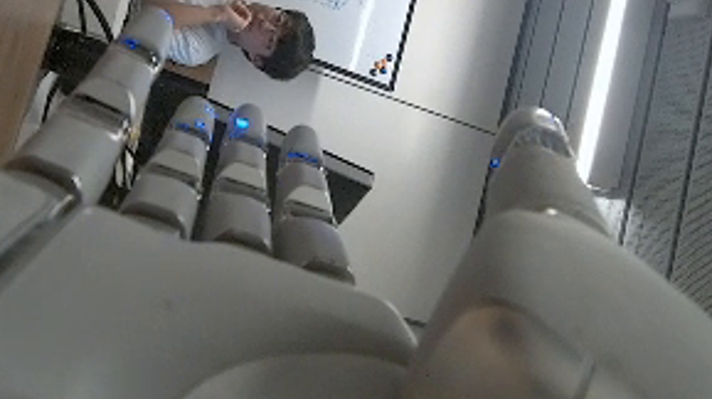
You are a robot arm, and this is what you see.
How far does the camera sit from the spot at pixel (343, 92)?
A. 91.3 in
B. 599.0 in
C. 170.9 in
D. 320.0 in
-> A
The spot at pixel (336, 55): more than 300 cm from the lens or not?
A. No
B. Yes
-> A
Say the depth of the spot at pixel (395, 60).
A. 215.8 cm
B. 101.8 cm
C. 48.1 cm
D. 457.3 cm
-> A
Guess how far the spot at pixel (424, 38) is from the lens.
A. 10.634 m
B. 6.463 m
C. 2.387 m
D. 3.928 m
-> C
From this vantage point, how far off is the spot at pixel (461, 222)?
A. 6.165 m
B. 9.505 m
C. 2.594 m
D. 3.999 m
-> C
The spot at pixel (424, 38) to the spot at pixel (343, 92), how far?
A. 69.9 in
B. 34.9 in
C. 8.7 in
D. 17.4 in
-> D
